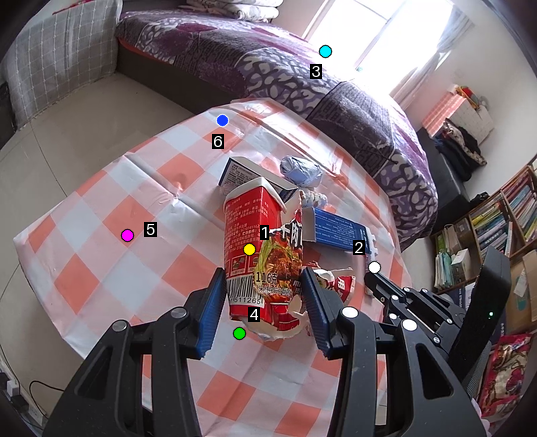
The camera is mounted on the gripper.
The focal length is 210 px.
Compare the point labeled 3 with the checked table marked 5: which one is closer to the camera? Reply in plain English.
The closer one is the checked table marked 5.
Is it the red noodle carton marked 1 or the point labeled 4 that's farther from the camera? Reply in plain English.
It would be the point labeled 4.
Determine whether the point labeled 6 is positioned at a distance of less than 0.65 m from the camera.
yes
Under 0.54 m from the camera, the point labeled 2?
yes
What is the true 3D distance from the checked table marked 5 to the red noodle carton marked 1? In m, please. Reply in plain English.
Close to 0.195 m.
